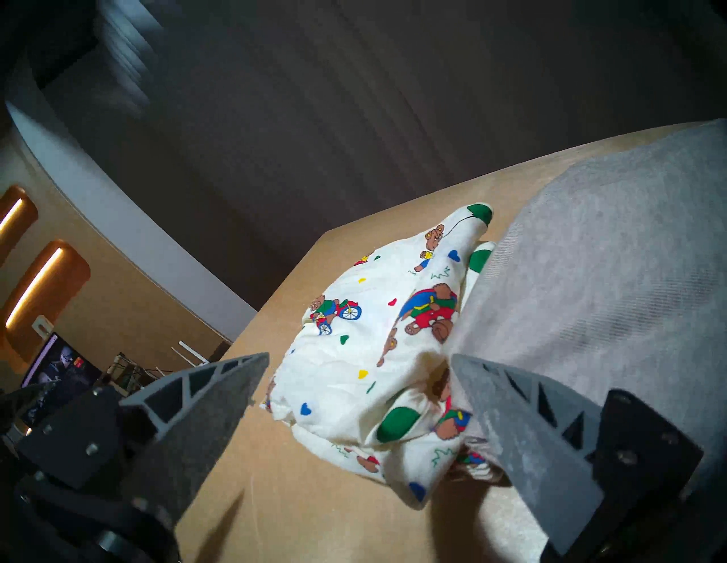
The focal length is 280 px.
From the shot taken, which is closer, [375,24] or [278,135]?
[375,24]

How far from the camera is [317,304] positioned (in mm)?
296

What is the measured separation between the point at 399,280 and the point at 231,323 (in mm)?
1416

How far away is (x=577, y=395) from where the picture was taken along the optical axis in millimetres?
64

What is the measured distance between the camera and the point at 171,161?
1787mm

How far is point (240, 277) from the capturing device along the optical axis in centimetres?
210.3

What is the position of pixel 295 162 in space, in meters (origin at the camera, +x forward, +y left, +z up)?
(1.305, 0.312, 0.568)

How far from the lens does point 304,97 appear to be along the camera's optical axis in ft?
3.286

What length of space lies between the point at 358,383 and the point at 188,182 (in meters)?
2.214

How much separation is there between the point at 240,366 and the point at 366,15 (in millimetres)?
980

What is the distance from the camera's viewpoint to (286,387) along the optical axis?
0.692 feet

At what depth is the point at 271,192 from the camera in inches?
62.97

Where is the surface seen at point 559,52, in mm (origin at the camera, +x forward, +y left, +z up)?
(503, -468, 532)

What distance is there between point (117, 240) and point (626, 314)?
1.603 metres

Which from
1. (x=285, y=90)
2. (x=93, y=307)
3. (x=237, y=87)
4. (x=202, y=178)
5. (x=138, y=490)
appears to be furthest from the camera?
(x=202, y=178)

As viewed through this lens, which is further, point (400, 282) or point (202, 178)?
point (202, 178)

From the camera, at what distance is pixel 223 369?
85 mm

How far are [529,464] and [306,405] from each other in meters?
0.154

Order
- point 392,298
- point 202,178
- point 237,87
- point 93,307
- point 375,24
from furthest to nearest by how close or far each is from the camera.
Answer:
point 202,178, point 93,307, point 237,87, point 375,24, point 392,298

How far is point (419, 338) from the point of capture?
15.2 cm

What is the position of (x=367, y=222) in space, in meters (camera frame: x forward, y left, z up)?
(0.544, -0.016, 0.114)

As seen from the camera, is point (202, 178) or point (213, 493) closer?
point (213, 493)

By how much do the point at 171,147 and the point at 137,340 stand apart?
1.361 metres
